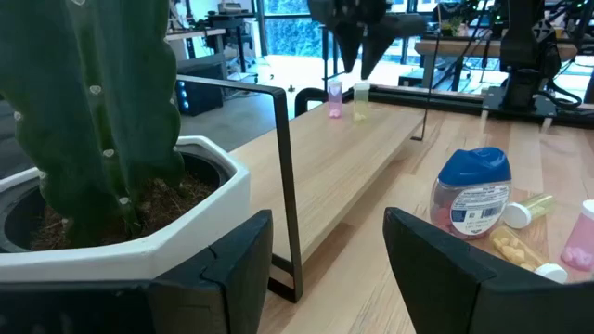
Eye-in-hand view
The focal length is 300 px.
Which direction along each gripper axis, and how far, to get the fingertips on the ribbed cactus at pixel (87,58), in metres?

left: 0.089, up: 0.056 and forward: 0.021

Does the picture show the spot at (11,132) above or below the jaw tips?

above

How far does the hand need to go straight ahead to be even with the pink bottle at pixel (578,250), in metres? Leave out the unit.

0.137

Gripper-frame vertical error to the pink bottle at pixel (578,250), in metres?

down: 0.108

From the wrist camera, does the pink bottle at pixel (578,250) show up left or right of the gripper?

right

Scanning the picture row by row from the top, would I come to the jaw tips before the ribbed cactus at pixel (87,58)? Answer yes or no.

no

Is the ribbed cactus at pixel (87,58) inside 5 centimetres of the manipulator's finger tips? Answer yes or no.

no

